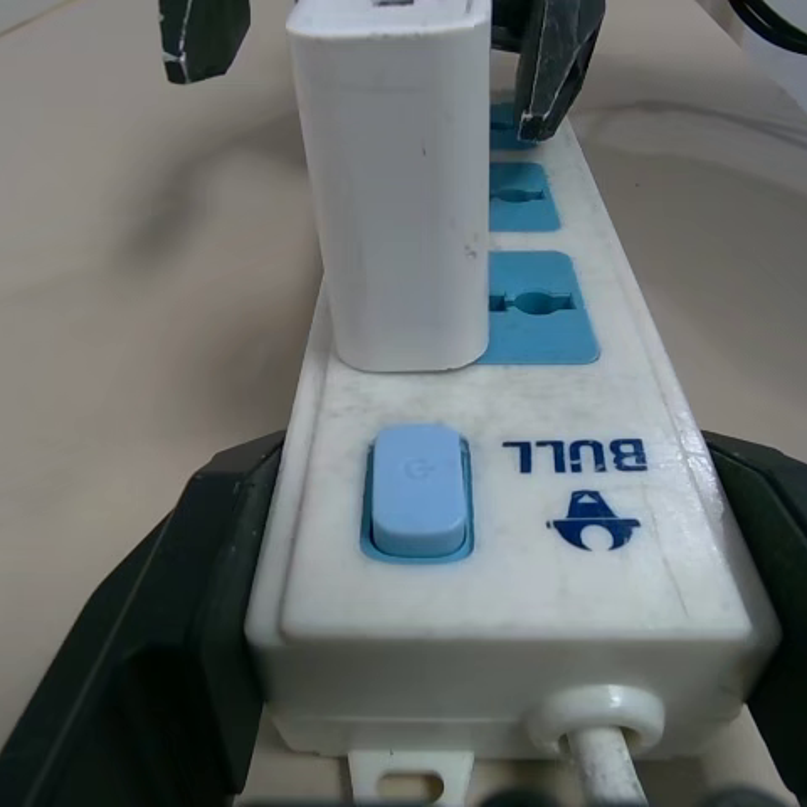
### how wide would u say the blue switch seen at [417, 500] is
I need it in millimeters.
About 11 mm, judging by the image.

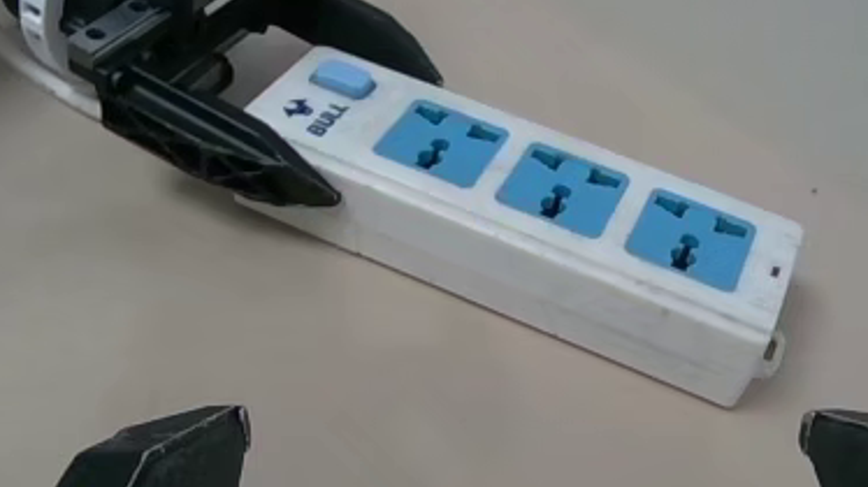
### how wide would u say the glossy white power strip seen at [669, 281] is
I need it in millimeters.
About 62 mm, judging by the image.

